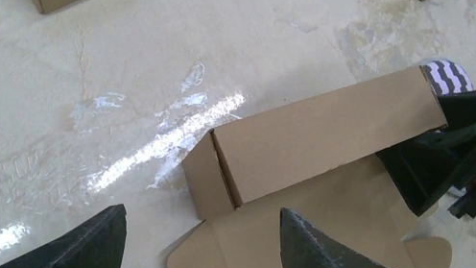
fingertip-to-striped cloth at pixel (447, 77) lateral offset	right: 24.6 cm
end effector advance needed to reach the striped cloth at pixel (447, 77)	23.5 cm
TCP to the paper box at pixel (299, 157) along tool axis	7.3 cm
TCP lateral offset to the paper box at pixel (299, 157)	right: 5.7 cm
